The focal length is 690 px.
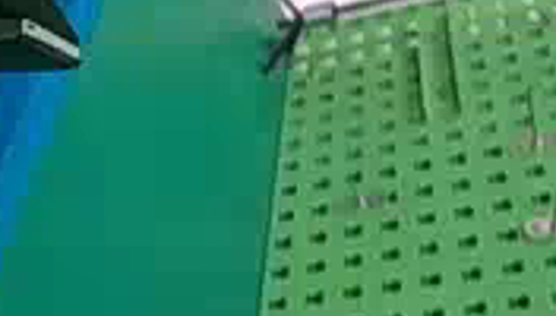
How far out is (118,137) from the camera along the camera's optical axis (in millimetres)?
646

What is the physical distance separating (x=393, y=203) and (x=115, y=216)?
0.429 meters

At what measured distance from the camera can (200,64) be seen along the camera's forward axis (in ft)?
2.835

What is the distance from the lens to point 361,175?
984 millimetres

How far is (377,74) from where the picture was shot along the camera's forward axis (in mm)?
1141

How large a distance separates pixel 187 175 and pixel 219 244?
9.4cm

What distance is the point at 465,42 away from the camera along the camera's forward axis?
1117 mm

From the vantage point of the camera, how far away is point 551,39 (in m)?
1.047

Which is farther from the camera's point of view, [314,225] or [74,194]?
[314,225]

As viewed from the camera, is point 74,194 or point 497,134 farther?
point 497,134

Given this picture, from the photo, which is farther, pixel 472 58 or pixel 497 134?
pixel 472 58

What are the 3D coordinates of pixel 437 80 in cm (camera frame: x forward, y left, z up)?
(107.3, -25.4, 12.2)

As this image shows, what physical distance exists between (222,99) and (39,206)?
42.2cm

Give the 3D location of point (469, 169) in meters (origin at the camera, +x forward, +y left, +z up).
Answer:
(0.918, -0.264, -0.015)

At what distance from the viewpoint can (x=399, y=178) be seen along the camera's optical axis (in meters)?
0.954

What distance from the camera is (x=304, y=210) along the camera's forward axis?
0.975 m

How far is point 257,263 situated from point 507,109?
42.3 centimetres
